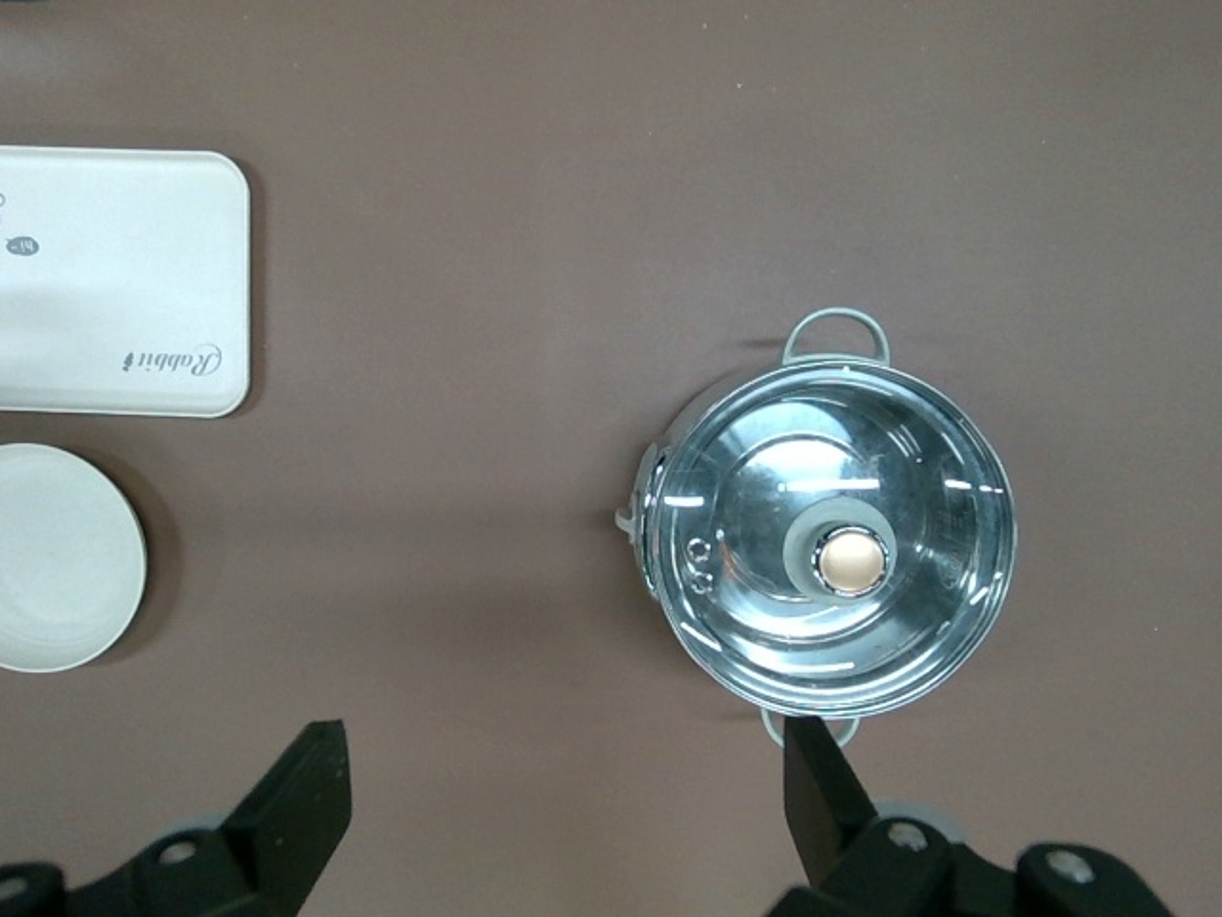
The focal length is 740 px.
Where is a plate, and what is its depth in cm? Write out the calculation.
Pixel: (58, 554)
Opposite edges: (74, 455), (74, 667)
Size in pixels = 667 - 455 = 212 px
Physical size: about 18.6 cm
Distance = focal length * physical size / size in pixels = 740 * 18.6 / 212 = 64.9 cm
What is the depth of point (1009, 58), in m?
0.585
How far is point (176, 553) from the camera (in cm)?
64.8
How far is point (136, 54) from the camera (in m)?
0.613
